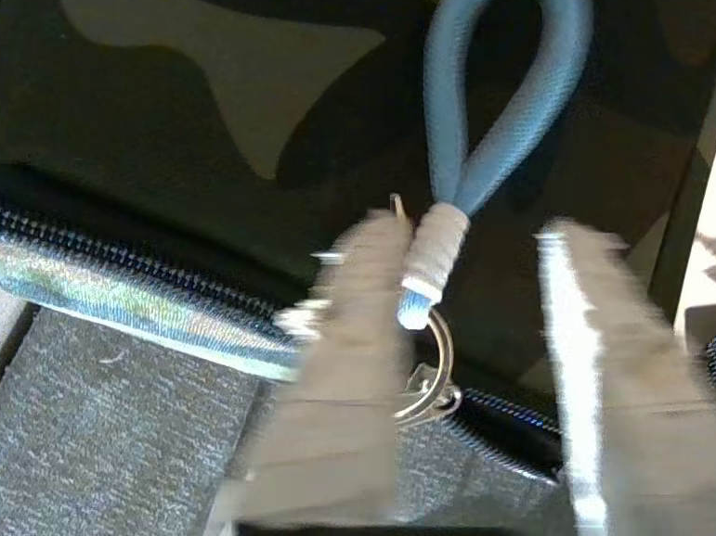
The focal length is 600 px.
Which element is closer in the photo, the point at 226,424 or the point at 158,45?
the point at 158,45

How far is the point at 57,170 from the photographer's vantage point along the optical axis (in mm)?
128

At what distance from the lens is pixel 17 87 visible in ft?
0.436

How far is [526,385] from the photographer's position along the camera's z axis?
152mm

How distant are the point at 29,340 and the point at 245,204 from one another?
2.133 ft

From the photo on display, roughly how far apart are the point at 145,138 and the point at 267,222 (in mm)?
30

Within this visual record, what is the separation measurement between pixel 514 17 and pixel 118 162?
10.5cm

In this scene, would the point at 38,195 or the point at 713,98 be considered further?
the point at 713,98

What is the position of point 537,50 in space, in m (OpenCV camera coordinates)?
(0.048, -0.058, 0.158)

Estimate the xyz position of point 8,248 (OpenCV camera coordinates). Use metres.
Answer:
(-0.070, -0.004, 0.130)

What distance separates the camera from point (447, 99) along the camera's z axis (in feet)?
0.482

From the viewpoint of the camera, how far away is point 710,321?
428 millimetres

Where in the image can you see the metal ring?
[432, 391]

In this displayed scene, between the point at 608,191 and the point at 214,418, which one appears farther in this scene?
the point at 214,418

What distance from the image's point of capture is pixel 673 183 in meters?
0.165

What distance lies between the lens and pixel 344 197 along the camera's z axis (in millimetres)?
144

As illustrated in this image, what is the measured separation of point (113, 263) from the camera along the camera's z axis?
12.9 cm

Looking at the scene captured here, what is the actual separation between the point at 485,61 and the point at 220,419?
62.9cm
